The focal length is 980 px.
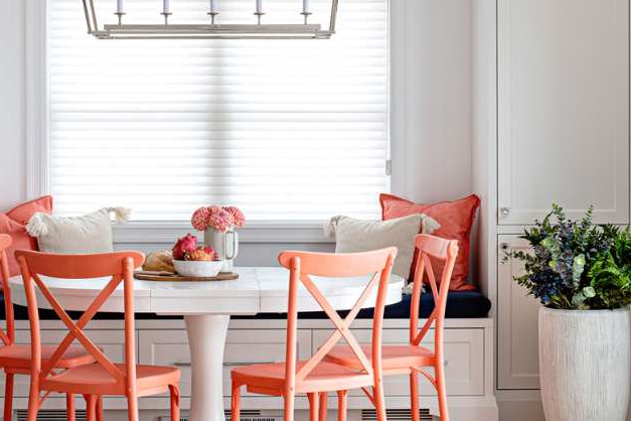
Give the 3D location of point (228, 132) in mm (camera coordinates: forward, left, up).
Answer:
(4764, 424, 382)

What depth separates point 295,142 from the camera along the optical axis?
15.7ft

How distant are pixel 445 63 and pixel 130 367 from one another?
234cm

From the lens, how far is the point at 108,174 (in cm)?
475

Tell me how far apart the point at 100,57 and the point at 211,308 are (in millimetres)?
1986

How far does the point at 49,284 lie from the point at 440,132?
217cm

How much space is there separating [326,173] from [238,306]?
170 centimetres

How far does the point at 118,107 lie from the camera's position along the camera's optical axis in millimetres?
4743

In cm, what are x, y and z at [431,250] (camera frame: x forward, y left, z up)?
(383, -45, -15)

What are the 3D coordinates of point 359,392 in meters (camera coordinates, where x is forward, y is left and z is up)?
(4.23, -0.19, -0.78)

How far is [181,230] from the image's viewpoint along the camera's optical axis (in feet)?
15.4

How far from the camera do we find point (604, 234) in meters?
3.86

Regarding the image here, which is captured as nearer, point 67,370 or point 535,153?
point 67,370

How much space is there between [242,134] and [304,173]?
0.36 metres

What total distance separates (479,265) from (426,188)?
0.46 meters

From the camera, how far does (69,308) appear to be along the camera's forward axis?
3.26m

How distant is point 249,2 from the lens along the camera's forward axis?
4737mm

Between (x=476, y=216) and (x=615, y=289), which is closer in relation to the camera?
(x=615, y=289)

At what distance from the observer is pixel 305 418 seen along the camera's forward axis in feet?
13.9

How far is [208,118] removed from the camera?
476 cm

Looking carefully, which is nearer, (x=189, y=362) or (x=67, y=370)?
(x=67, y=370)
